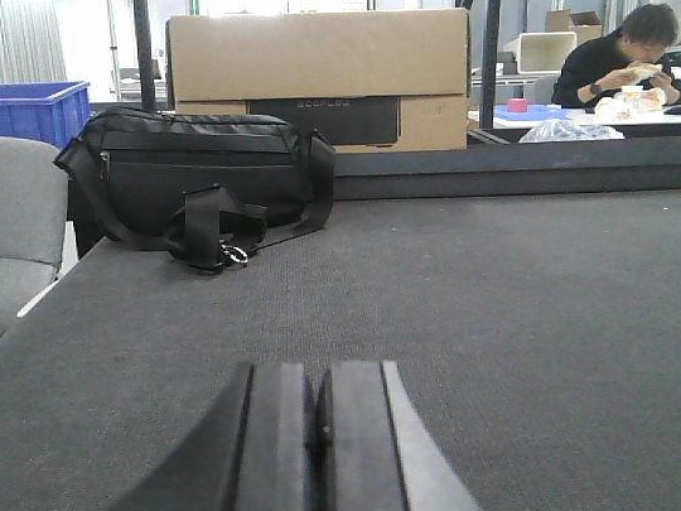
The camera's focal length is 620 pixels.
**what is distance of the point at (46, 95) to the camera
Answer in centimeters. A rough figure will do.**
~170cm.

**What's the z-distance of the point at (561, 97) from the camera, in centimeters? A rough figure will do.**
~246cm.

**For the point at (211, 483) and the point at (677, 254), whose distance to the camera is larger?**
The point at (677, 254).

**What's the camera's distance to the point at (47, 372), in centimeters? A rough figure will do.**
~48cm.

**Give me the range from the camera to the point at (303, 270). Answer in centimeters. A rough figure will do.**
~68cm.

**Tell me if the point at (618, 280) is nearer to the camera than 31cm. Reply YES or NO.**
NO.

